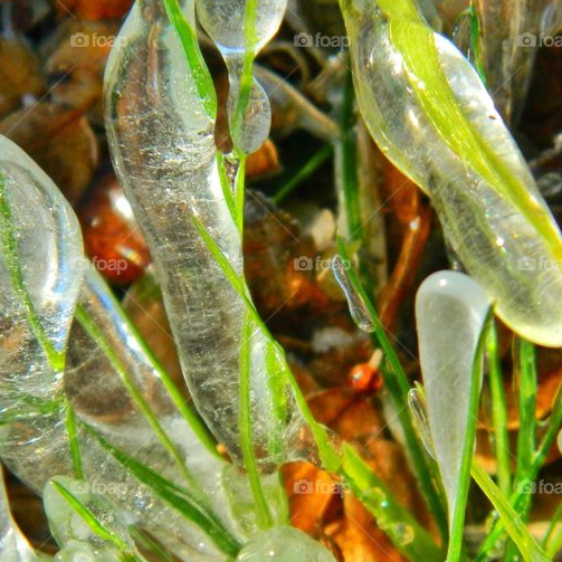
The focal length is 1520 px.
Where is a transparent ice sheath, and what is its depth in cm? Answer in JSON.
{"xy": [189, 210], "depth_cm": 20.7}
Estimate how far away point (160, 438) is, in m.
0.220
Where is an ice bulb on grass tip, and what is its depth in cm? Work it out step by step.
Position in the image: (449, 363)
Opposite edges: (449, 272), (451, 504)
Span in pixels = √((451 − 449)² + (504 − 272)²) = 232 px
Real span ≈ 2.6 cm
Distance from the camera = focal length × real span ÷ span in pixels = 1520 × 2.6 ÷ 232 = 17.0 cm
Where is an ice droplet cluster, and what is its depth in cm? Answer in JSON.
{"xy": [237, 30], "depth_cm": 20.1}
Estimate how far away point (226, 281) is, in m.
0.210
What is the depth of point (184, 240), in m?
0.209
